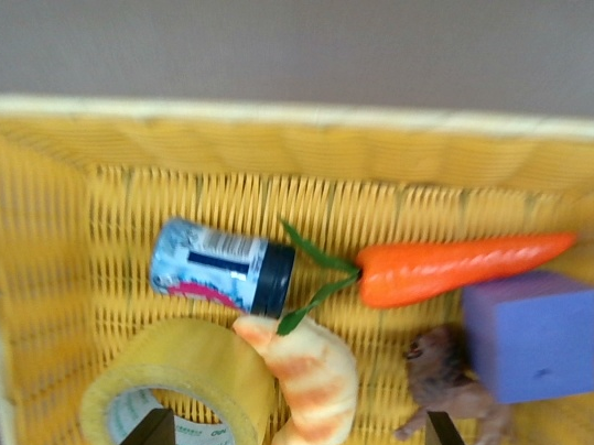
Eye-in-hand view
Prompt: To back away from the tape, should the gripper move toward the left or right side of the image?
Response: Right.

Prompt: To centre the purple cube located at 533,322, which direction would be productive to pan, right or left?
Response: Right.

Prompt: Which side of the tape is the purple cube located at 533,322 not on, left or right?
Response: Left.

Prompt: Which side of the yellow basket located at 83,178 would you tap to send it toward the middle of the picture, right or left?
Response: Left.

